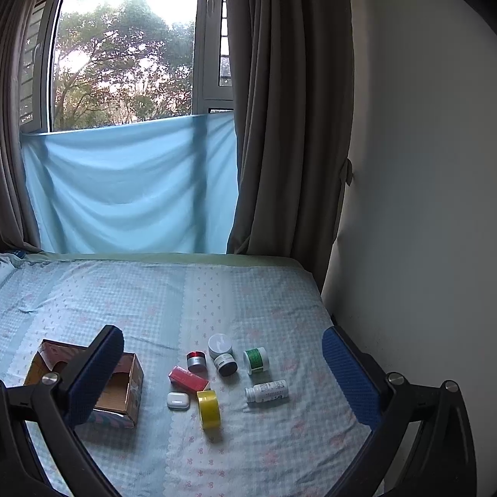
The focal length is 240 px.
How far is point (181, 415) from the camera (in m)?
0.47
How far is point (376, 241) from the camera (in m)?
0.67
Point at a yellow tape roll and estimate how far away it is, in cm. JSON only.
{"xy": [209, 409], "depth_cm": 42.4}
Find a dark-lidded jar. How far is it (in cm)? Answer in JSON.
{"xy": [225, 365], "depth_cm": 55.6}
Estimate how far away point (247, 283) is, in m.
0.88
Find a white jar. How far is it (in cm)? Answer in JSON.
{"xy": [220, 344], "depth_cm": 61.8}
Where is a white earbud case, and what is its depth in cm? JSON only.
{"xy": [179, 400], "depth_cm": 49.7}
